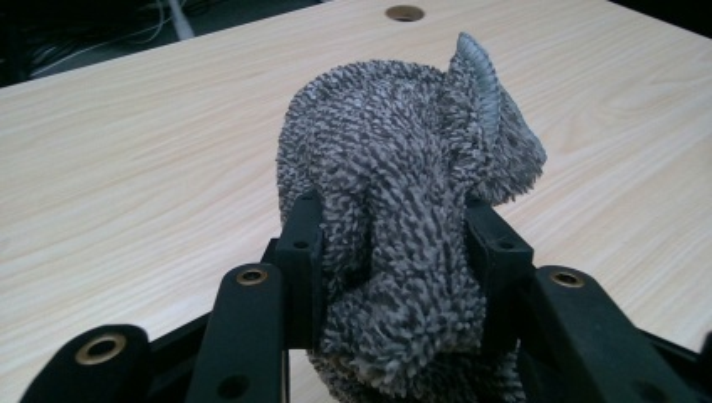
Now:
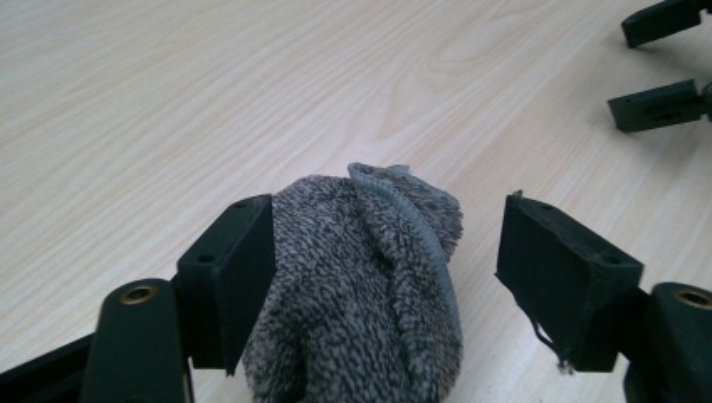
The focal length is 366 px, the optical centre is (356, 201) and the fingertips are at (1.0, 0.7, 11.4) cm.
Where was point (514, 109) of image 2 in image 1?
[677, 150]
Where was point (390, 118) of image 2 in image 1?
[571, 139]
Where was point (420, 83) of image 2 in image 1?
[593, 120]
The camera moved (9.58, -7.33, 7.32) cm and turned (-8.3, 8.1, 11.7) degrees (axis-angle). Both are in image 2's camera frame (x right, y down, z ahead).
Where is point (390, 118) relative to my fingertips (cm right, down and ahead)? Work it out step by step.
Same point in image 1: (571, 139)
Lens distortion: small
With the camera's turn undone = (571, 139) rotated by (8.3, -8.1, -11.7) degrees = (493, 52)
Disparity in x = 493 − 390 = 103 px
Pixels from centre = 493 − 356 = 137 px
Depth = (focal length × move right − pixels from centre × move ahead) ÷ disparity = (366 × 9.58 − 137 × 7.32) ÷ 103 = (3506.28 − 1002.84) ÷ 103 = 2503.44 ÷ 103 = 24.3 cm
Right of the camera = (x − centre x) × depth ÷ focal length = (390 − 356) × 24.3 ÷ 366 = 2.3 cm
Down from the camera = (y − centre y) × depth ÷ focal length = (118 − 201) × 24.3 ÷ 366 = -5.5 cm
Offset = (right, down, depth) − fingertips = (2.3, -5.5, 24.3) − (1.0, 0.7, 11.4) = (1.3, -6.2, 12.9) cm
Between the fingers? no
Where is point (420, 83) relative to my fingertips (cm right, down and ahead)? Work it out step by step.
Same point in image 1: (593, 120)
Lens distortion: small
With the camera's turn undone = (593, 120) rotated by (8.3, -8.1, -11.7) degrees = (510, 30)
Disparity in x = 510 − 420 = 90 px
Pixels from centre = 510 − 356 = 154 px
Depth = (focal length × move right − pixels from centre × move ahead) ÷ disparity = (366 × 9.58 − 154 × 7.32) ÷ 90 = (3506.28 − 1127.28) ÷ 90 = 2379 ÷ 90 = 26.4 cm
Right of the camera = (x − centre x) × depth ÷ focal length = (420 − 356) × 26.4 ÷ 366 = 4.6 cm
Down from the camera = (y − centre y) × depth ÷ focal length = (83 − 201) × 26.4 ÷ 366 = -8.5 cm
Offset = (right, down, depth) − fingertips = (4.6, -8.5, 26.4) − (1.0, 0.7, 11.4) = (3.6, -9.2, 15.0) cm
Between the fingers? no
